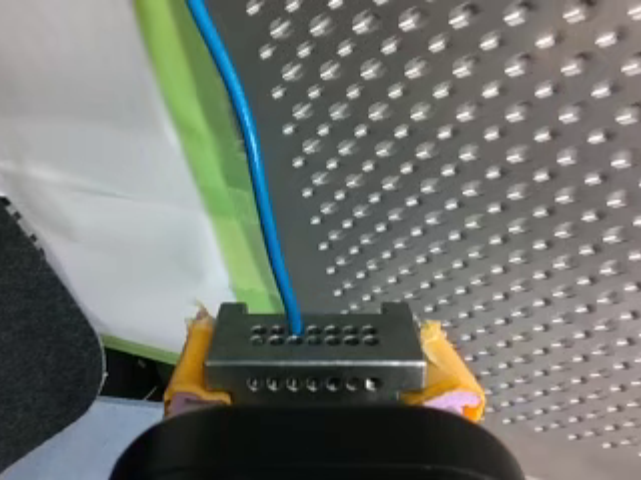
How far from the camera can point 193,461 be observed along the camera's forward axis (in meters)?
0.078

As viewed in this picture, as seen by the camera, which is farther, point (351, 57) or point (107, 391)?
point (107, 391)

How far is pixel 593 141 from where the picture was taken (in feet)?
0.793

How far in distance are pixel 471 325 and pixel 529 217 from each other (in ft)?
0.298

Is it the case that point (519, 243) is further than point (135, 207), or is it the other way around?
point (135, 207)

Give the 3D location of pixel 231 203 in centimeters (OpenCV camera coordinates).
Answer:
(-5.4, -2.2, 36.4)

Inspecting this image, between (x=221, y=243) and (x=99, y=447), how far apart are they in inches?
13.73

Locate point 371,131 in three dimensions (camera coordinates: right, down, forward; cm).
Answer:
(2.4, -5.1, 28.3)

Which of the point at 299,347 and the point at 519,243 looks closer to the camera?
the point at 299,347

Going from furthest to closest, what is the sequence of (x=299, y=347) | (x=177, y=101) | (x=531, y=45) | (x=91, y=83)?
(x=91, y=83) > (x=177, y=101) > (x=531, y=45) > (x=299, y=347)

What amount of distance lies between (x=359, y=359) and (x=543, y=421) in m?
0.317

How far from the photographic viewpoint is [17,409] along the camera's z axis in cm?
56.9

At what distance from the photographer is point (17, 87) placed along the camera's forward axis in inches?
15.47

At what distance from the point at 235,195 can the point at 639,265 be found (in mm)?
213

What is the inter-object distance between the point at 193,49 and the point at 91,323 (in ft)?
1.287

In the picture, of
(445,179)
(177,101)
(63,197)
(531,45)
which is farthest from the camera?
(63,197)

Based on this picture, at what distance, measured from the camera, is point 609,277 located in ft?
0.933

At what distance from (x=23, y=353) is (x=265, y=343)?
0.531m

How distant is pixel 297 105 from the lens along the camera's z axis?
291 mm

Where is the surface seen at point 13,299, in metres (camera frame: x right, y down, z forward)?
(-0.287, 0.055, 0.556)

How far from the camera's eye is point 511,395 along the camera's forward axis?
14.90 inches

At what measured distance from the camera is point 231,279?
421 millimetres

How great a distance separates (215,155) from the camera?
340 mm
